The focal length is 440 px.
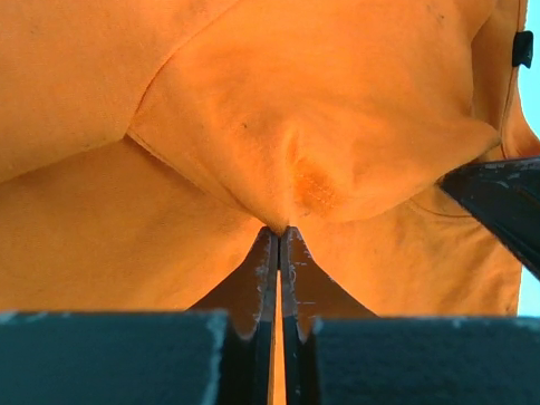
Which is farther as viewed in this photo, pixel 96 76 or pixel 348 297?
pixel 96 76

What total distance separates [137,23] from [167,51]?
0.012 metres

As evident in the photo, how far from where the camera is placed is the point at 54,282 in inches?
5.50

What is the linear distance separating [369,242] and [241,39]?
115 mm

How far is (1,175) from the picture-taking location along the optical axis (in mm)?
125

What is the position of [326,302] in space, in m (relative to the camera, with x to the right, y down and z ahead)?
(0.011, 0.019, 0.083)

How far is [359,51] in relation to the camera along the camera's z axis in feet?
0.585

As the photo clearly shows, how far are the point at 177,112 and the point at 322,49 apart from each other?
2.64 inches

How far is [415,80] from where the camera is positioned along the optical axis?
0.635 feet

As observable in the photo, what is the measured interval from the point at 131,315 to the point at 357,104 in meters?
0.161

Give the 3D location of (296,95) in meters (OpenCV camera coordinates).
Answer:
(0.010, -0.041, 0.164)

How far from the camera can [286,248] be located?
0.121 metres

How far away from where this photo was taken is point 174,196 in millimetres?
153

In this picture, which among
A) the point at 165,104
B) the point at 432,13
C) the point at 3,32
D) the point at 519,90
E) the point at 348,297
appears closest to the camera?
the point at 348,297

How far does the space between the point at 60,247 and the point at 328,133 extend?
0.337 ft

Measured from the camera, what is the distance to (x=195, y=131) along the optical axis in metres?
0.144

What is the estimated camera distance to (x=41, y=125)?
0.125 m

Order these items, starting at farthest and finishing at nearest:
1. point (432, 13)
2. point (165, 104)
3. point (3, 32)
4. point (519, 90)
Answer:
1. point (519, 90)
2. point (432, 13)
3. point (165, 104)
4. point (3, 32)

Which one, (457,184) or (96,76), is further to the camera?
(457,184)

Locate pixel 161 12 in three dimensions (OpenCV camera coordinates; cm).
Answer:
(-3.4, -6.0, 13.3)

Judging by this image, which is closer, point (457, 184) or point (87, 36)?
point (87, 36)

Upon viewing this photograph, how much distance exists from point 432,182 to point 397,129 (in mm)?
31

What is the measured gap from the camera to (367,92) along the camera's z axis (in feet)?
0.600
